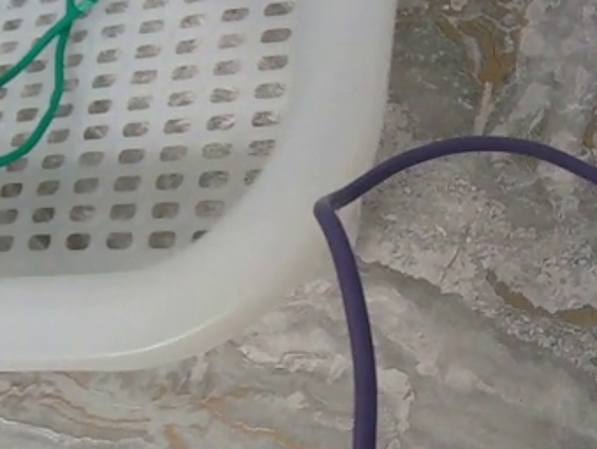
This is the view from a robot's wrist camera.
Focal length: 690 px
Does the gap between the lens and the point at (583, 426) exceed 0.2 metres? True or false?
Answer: false
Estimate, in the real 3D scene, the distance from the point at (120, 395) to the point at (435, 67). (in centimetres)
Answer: 13.8 centimetres
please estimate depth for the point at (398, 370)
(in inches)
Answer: 7.1 inches
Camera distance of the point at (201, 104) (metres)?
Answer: 0.228 metres
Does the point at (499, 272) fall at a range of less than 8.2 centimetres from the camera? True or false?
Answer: false
